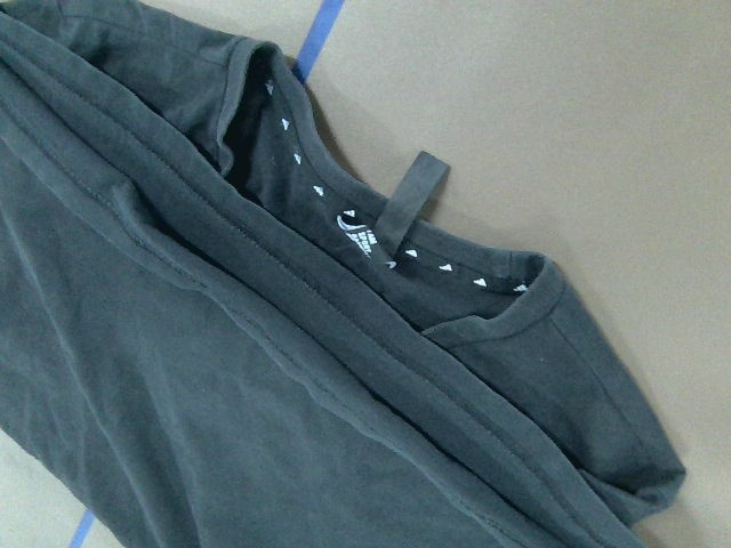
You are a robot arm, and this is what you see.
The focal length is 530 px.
i need the depth for point (529, 82)
(A) 76.4 centimeters (B) 42.6 centimeters (C) 13.2 centimeters (D) 23.7 centimeters
Answer: (D) 23.7 centimeters
How far is point (258, 264) from me, looking through this camera?
(A) 15.6 centimeters (B) 29.5 centimeters
Answer: (B) 29.5 centimeters
I'd like to know which is nearer the camera: point (54, 506) or point (347, 48).
(A) point (347, 48) (B) point (54, 506)
Answer: (A) point (347, 48)
Could you estimate how much farther point (56, 50) is from the camera than point (648, 389)?
(A) 5.0 centimeters (B) 8.9 centimeters
Answer: (A) 5.0 centimeters
So is point (544, 80) further from the camera than 9.8 centimeters, would you say?
(A) No (B) Yes
Answer: (B) Yes
